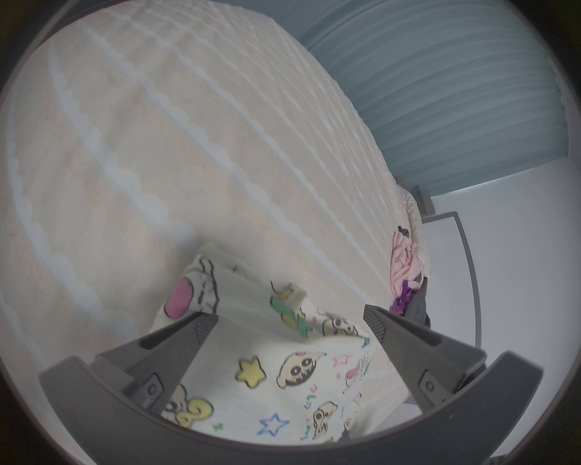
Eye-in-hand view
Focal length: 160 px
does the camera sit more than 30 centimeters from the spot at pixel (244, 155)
No.
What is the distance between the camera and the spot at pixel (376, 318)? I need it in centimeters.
7.5 centimeters.
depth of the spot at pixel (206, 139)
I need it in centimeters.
12.6 centimeters.
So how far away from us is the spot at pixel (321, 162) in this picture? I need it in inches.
10.3 inches.
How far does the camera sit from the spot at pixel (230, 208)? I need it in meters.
0.132 meters.
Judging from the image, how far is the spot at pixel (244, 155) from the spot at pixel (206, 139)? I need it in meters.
0.042 meters.
